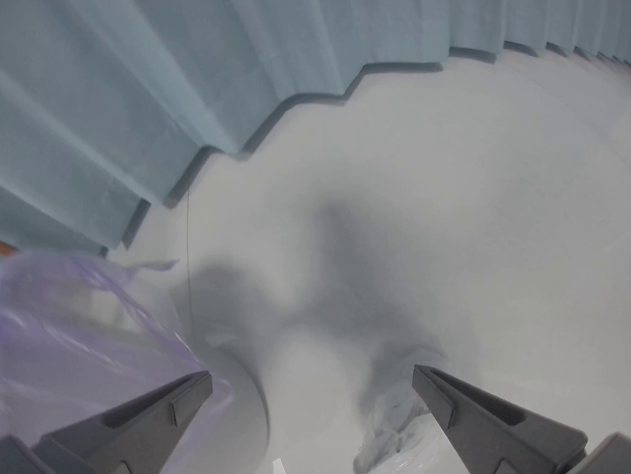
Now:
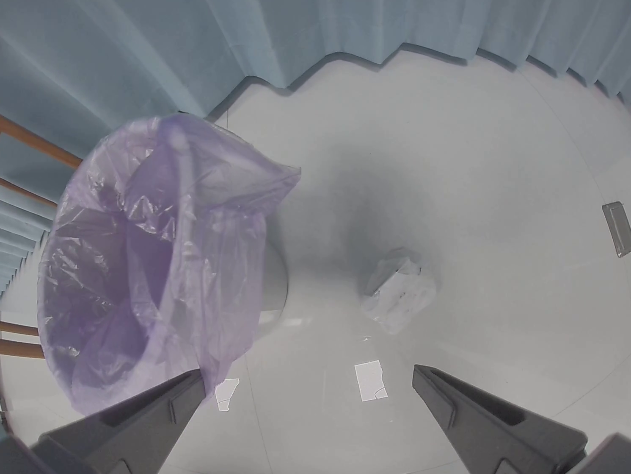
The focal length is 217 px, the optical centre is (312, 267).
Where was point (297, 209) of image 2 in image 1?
[265, 310]
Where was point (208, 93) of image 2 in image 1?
[156, 176]
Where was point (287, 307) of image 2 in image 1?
[269, 444]
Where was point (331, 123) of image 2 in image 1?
[295, 182]
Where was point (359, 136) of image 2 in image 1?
[333, 191]
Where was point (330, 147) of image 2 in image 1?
[298, 215]
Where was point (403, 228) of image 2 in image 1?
[415, 318]
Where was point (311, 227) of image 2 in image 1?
[284, 335]
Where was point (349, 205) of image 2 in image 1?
[332, 296]
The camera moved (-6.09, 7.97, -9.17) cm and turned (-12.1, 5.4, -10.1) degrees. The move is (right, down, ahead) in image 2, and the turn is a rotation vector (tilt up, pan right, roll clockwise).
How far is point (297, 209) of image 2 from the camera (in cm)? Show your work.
Same point in image 1: (265, 310)
Lens distortion: small
Corrected for the turn = (265, 310) rotated by (12.1, -5.4, 10.1) degrees = (241, 254)
Parallax in x = 241 - 297 = -56 px
Pixels from centre = 241 - 312 = -71 px
Depth = (focal length · move right - pixels from centre · move ahead) / parallax = (217 · (-6.09) - (-71) · (-9.17)) / (-56) = (-1321.53 - 651.07) / (-56) = -1972.6 / (-56) = 35.2 cm
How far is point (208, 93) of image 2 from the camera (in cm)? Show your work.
Same point in image 1: (156, 176)
Lens distortion: too large to triangulate
Depth ≈ 35.7 cm
